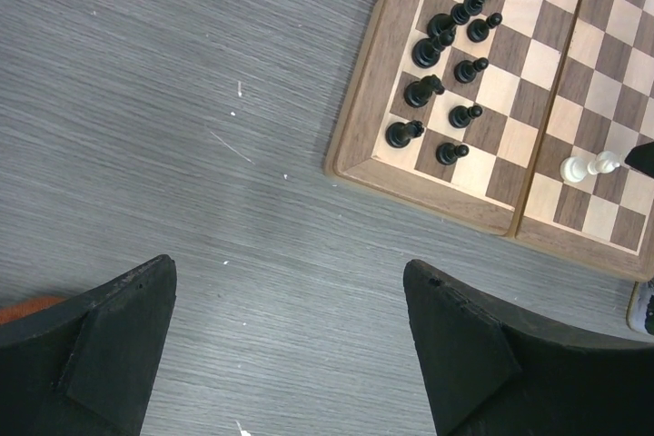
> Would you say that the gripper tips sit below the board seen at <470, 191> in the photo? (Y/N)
Y
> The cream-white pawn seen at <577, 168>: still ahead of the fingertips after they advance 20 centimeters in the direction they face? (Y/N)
N
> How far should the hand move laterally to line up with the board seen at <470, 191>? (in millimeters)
right by 128 millimeters
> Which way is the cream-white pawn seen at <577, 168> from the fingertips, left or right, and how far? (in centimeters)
right by 21.3 centimeters
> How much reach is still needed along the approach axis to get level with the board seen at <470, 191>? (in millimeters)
115 millimeters
